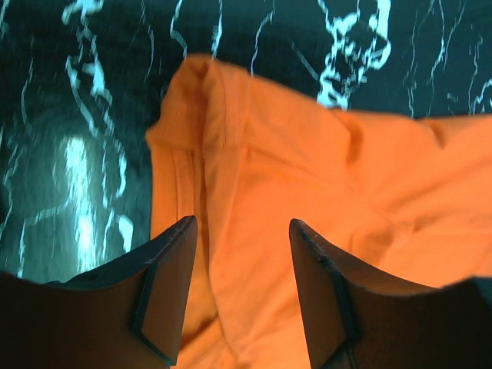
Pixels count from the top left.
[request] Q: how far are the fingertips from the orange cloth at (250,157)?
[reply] 6.5 cm.
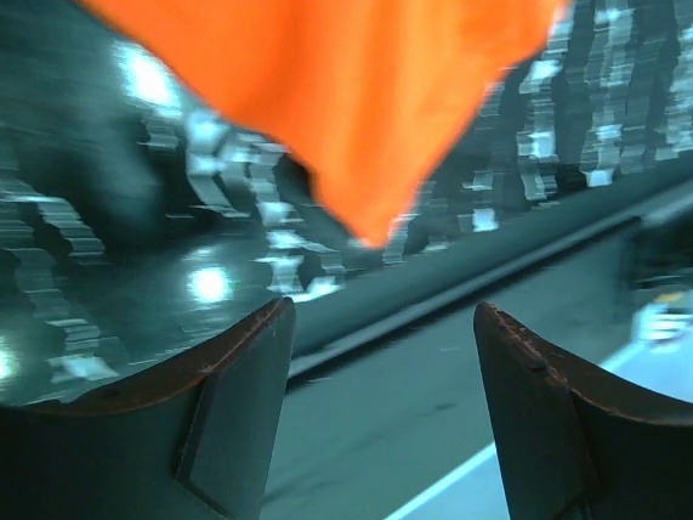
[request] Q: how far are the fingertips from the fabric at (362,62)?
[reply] 9.8 cm.
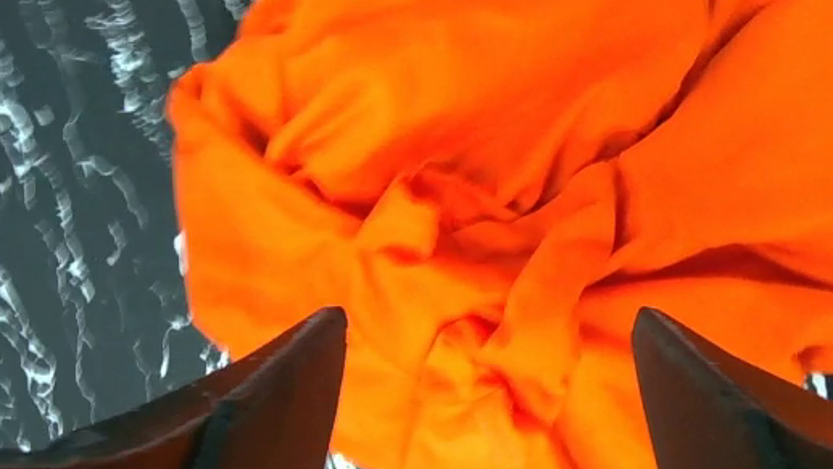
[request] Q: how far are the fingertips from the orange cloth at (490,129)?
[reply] 15.6 cm.
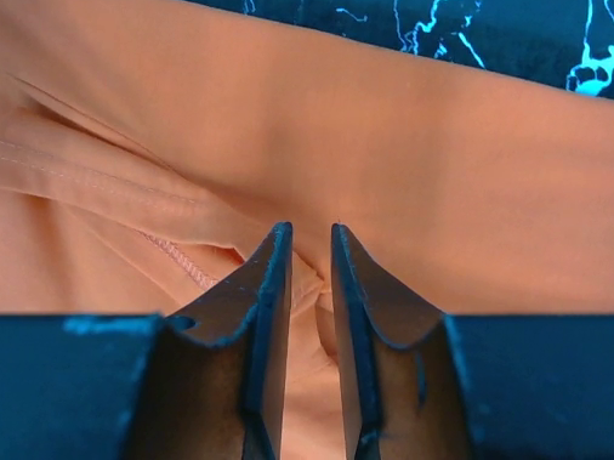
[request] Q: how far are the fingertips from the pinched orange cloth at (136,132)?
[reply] 10.3 cm.
